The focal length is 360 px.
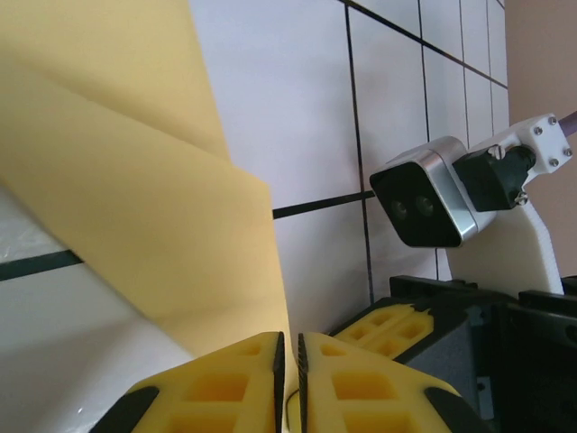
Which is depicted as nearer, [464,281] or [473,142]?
[464,281]

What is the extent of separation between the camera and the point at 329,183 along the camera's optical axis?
0.169m

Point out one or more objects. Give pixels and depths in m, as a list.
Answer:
- paper (136,199): 0.101 m

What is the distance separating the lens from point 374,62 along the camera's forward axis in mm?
203

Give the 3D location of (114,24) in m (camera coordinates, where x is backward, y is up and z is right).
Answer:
(-0.096, 0.053, -0.047)

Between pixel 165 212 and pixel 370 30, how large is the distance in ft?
0.533

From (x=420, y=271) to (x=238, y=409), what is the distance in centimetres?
21.6

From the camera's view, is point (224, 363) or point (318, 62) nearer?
point (224, 363)

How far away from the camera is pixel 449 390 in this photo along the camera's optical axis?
6.4 cm

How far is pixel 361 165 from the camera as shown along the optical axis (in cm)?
19.0

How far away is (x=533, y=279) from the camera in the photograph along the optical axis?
0.143 m

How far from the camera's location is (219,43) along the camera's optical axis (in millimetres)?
122

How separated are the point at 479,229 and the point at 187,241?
115 millimetres

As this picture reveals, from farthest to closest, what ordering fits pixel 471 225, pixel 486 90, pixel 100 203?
pixel 486 90
pixel 471 225
pixel 100 203

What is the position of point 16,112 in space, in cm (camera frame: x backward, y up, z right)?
(-8.0, 2.4, -6.1)

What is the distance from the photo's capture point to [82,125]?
0.296 feet

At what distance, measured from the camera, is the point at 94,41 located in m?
0.092
